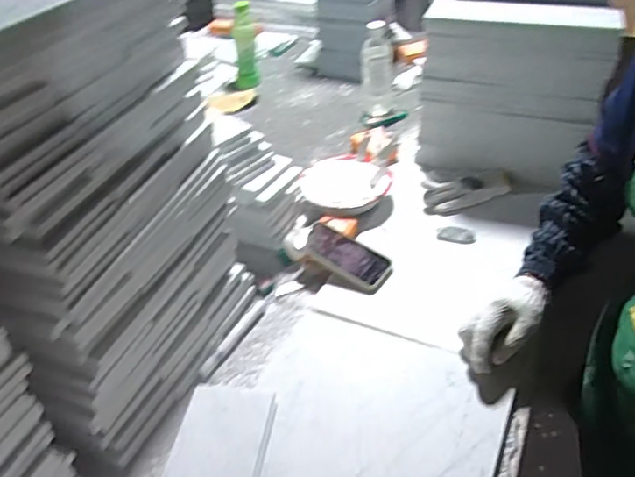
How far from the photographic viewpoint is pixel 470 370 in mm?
715

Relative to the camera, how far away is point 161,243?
67.8cm

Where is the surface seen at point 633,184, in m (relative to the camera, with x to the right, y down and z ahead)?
(0.353, -0.060, 0.617)

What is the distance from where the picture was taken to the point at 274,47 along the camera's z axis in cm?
178.4

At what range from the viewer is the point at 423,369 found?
29.29 inches

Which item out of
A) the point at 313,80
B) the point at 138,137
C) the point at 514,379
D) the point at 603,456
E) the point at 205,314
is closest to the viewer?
the point at 138,137

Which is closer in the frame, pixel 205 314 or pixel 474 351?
pixel 474 351

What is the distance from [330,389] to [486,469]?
0.694 feet

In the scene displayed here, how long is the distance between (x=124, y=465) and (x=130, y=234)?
0.277 m

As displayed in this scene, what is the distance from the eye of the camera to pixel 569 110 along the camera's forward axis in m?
0.989

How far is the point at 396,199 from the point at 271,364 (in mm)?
424

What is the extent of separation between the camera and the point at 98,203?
1.940 feet

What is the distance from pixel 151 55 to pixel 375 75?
788 millimetres

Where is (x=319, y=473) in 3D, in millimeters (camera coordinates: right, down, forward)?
(2, 263, 632)

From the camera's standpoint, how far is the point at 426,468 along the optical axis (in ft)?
2.082

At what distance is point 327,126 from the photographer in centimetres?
135.2

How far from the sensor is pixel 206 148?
2.523ft

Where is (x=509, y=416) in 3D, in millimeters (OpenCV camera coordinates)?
(231, 214, 671)

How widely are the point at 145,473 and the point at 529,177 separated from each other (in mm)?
828

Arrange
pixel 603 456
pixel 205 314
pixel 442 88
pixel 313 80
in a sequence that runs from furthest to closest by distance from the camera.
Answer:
1. pixel 313 80
2. pixel 442 88
3. pixel 603 456
4. pixel 205 314

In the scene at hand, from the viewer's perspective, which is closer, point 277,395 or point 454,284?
point 277,395

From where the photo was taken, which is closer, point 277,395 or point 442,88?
point 277,395

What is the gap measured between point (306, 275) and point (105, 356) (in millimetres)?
354
